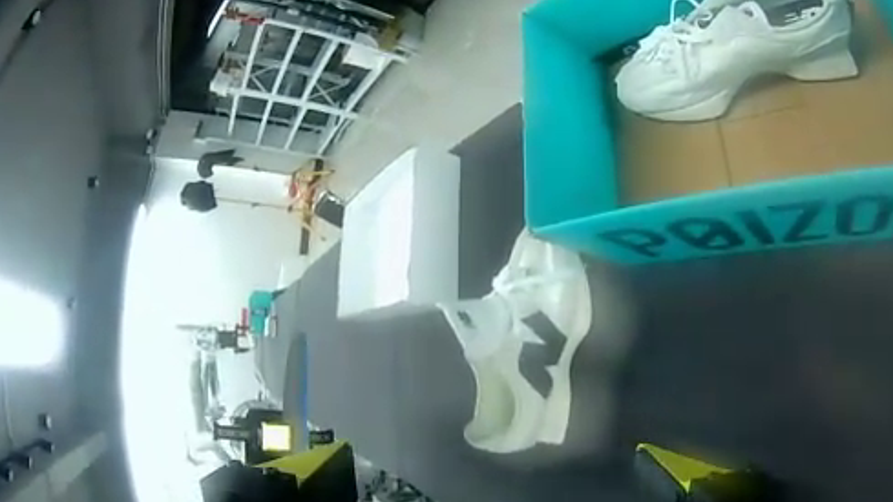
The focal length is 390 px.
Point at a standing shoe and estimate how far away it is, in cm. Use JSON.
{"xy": [521, 344], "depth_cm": 43.1}
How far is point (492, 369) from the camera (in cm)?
44.6
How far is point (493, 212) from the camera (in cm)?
60.8
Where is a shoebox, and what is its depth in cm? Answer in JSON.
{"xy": [786, 218], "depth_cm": 21.1}
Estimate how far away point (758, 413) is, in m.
0.295
